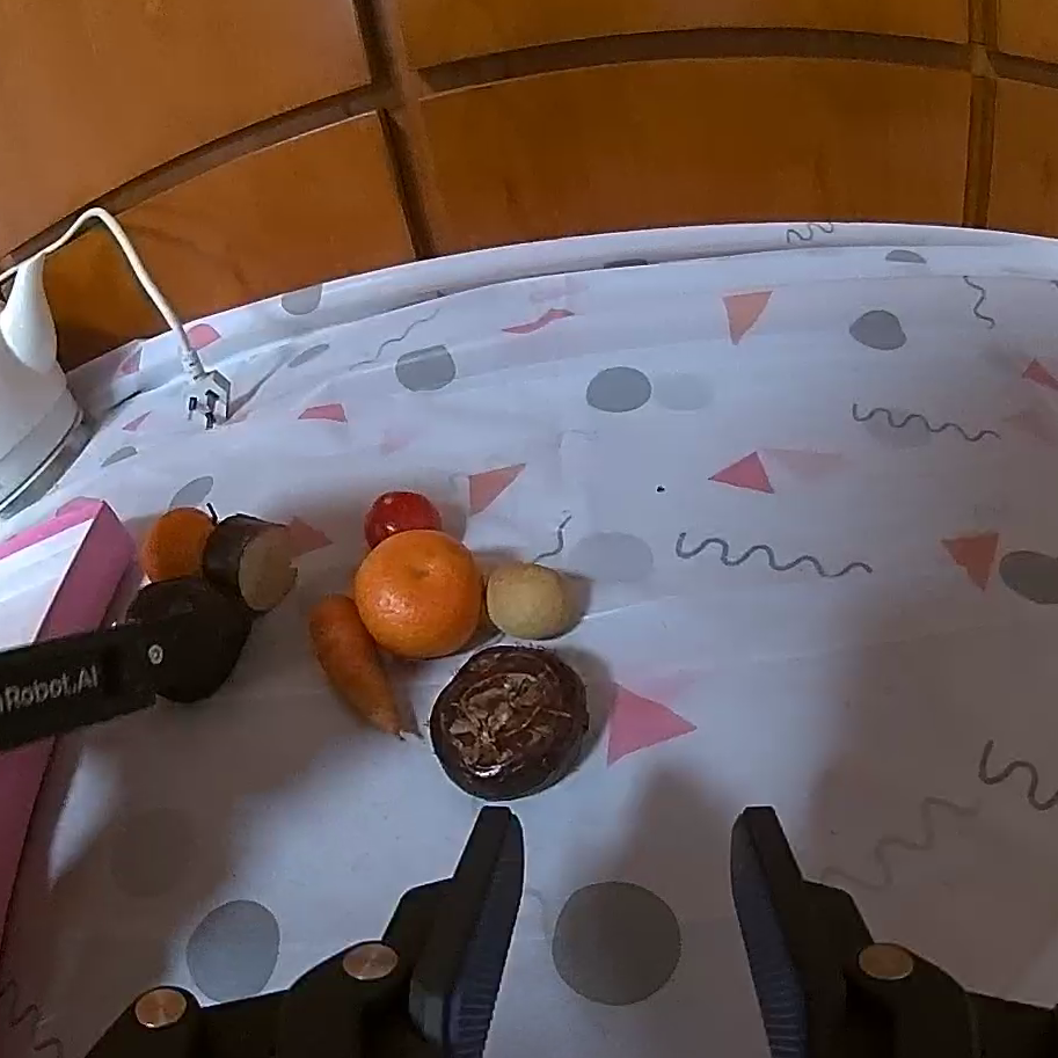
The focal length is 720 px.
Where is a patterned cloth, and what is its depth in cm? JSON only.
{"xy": [1004, 561], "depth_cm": 23.0}
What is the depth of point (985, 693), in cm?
19.4
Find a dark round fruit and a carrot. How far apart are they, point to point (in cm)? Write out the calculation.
Dark round fruit: at (509, 723), depth ≈ 17.9 cm
Carrot: at (341, 644), depth ≈ 20.9 cm
Gap across the image ≈ 6.2 cm
Depth gap = 20.9 - 17.9 = 3.0 cm
Total distance = sqrt(gap across the image^2 + depth gap^2) = sqrt(6.2^2 + 3.0^2) = 6.9 cm
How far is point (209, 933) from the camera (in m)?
0.160
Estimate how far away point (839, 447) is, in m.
0.282
